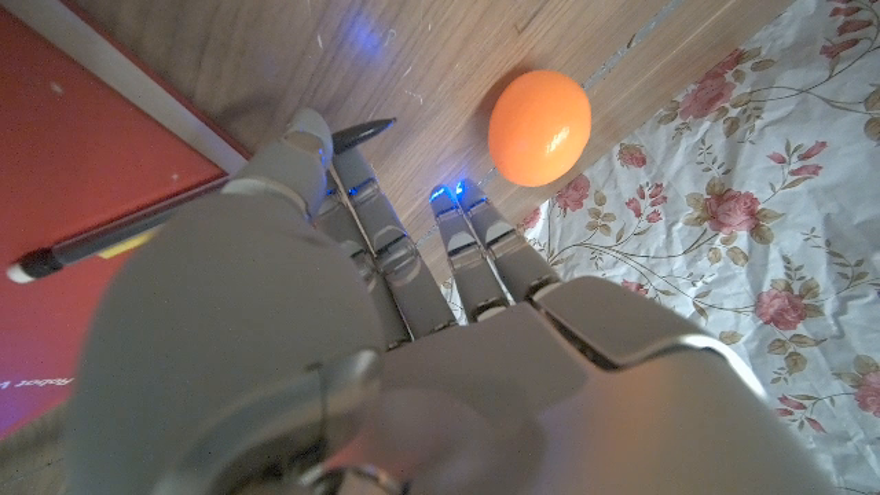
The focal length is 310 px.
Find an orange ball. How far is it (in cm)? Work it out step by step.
Pixel: (539, 127)
Edge pixels: (488, 128), (590, 128)
Apparent size = 590 - 488 = 102 px
True size ≈ 7.0 cm
Depth = focal length * true size / apparent size = 310 * 7.0 / 102 = 21.3 cm
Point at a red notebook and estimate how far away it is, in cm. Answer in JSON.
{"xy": [83, 125], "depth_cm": 9.0}
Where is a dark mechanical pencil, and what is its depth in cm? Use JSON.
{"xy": [83, 248], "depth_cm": 11.9}
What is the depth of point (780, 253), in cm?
39.1
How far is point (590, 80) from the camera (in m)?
0.293
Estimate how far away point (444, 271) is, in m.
0.606
